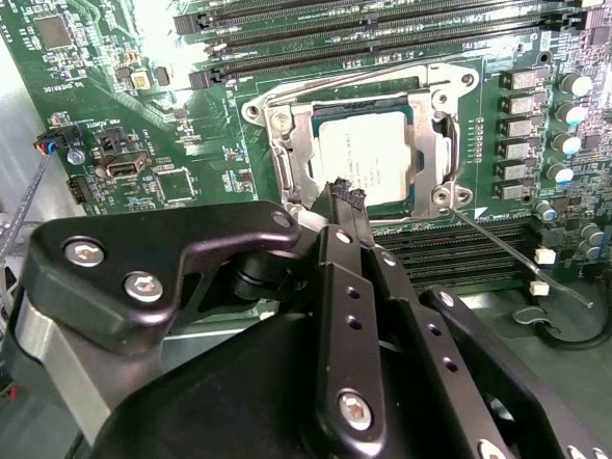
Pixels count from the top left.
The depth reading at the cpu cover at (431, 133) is 0.171 m.
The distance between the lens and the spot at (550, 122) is 0.184 m.
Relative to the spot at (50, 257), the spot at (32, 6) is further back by 0.097 m.
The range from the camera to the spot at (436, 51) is 0.169 m.
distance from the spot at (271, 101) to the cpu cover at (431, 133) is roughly 0.069 m
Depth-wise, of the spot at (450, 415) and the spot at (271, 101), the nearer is the spot at (450, 415).
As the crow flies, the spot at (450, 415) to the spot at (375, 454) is 0.019 m.
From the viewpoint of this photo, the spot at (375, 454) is 0.060 m away.
